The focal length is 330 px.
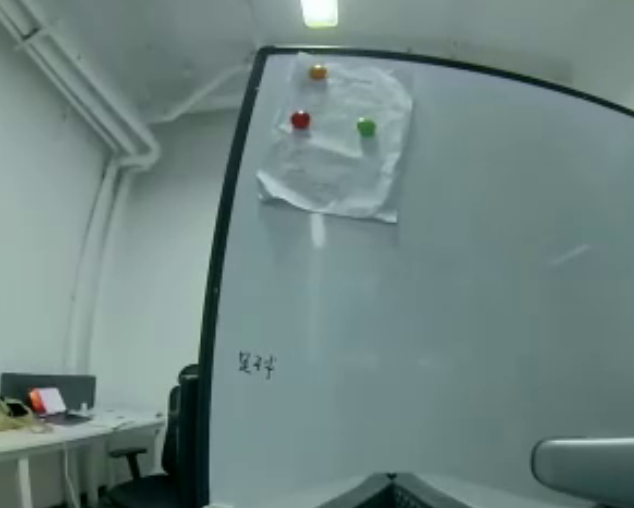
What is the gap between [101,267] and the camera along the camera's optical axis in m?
2.705

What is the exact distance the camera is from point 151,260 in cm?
268.0

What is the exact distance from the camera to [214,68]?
2.896 m

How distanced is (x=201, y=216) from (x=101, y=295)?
3.518 ft

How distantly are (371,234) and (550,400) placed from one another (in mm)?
347

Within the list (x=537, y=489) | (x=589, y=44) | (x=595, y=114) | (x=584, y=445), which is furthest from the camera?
(x=589, y=44)

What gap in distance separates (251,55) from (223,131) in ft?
2.286

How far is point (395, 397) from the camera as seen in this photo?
37.7 cm

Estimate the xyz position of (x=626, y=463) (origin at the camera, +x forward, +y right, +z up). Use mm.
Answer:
(71, 112, -75)

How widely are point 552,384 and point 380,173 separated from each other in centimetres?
39.8

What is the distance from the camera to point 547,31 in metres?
2.119

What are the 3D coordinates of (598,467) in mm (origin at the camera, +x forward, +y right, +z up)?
(82, 109, -83)

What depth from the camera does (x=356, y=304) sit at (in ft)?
1.384

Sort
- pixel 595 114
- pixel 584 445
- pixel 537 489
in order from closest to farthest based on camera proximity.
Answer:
pixel 584 445 → pixel 537 489 → pixel 595 114

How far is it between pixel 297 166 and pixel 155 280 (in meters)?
2.486

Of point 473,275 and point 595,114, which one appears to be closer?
point 473,275

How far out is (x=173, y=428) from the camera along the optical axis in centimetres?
181.0

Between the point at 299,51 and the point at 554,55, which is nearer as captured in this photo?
the point at 299,51

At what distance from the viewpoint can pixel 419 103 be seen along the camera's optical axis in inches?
20.47

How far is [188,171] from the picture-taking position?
2905 millimetres

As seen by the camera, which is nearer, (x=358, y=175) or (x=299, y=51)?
(x=358, y=175)

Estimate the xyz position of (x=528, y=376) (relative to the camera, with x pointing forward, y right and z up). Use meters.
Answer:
(0.364, 0.284, -0.162)

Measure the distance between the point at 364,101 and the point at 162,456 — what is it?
2150 mm
